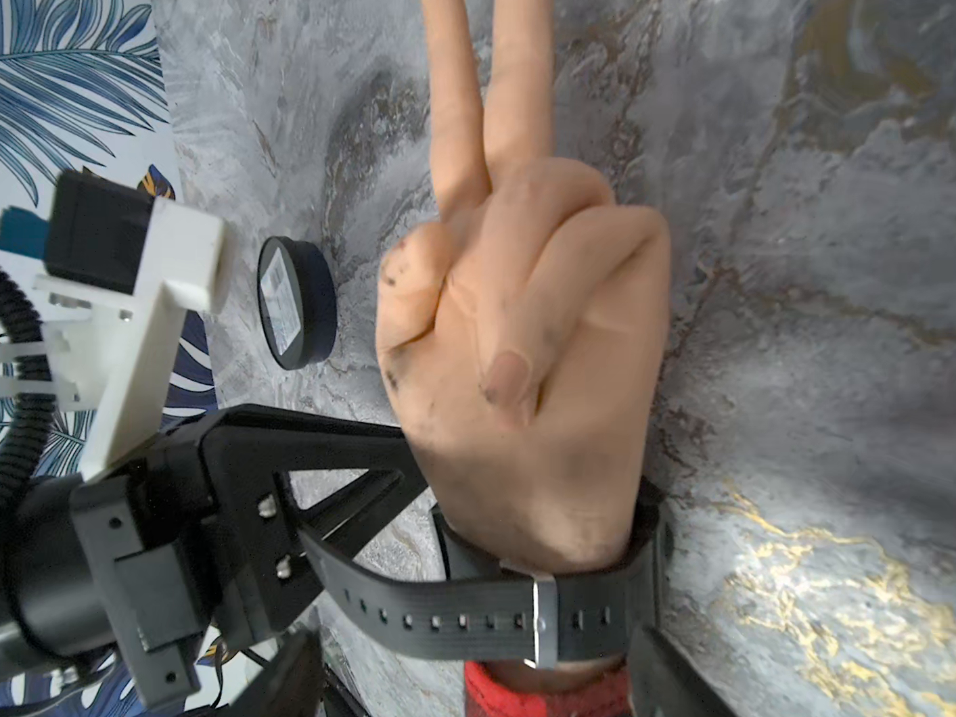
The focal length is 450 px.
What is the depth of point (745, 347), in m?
0.12
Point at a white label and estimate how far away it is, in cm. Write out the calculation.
Pixel: (275, 289)
Opposite edges: (270, 261), (291, 343)
Size in pixels = √((291 - 270)² + (343 - 261)²) = 85 px
Physical size ≈ 5.2 cm
Depth = focal length × physical size / size in pixels = 450 × 5.2 / 85 = 27.5 cm
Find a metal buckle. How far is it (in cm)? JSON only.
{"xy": [541, 582], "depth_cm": 10.7}
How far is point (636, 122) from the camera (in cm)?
13.3
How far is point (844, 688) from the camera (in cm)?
11.5
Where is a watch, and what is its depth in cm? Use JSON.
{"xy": [501, 613], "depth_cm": 10.9}
